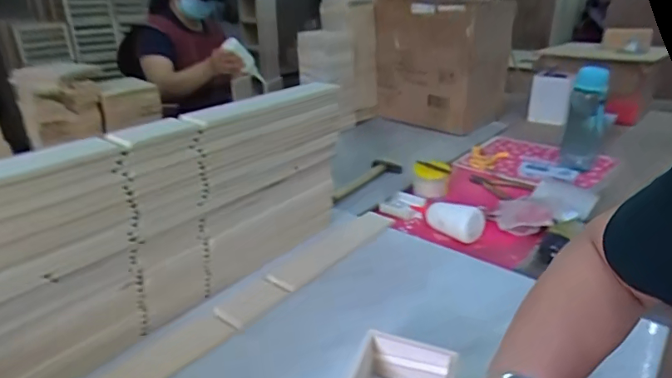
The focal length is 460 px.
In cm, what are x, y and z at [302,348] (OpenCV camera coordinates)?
(-4.2, 19.6, 57.1)

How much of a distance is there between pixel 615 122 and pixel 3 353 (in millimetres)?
1565

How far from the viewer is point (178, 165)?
56.9 centimetres

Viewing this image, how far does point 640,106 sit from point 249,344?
138.2 centimetres

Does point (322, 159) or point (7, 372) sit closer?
point (7, 372)

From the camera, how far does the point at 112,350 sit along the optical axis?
22.24 inches

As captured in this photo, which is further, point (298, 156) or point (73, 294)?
point (298, 156)

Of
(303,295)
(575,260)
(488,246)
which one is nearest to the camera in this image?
(575,260)

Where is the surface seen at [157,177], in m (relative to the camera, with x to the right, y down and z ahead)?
(-0.213, -0.013, 0.553)

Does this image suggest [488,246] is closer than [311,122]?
No

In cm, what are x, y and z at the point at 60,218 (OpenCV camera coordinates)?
(-28.6, 3.1, 48.1)

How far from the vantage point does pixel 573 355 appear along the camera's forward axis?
1.188 feet

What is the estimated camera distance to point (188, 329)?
1.975 feet

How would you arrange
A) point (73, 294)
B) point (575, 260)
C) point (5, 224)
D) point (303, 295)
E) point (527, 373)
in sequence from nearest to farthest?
point (527, 373), point (575, 260), point (5, 224), point (73, 294), point (303, 295)

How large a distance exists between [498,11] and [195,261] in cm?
111.3

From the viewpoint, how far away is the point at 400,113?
1.431m

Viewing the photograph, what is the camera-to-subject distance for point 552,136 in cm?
151.6

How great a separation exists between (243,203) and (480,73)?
0.906 meters

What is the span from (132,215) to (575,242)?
469 millimetres

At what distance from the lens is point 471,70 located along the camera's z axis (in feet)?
4.115

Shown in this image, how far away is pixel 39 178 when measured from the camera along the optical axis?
0.459m

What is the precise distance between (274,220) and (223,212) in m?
0.099

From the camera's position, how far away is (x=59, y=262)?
49.3cm
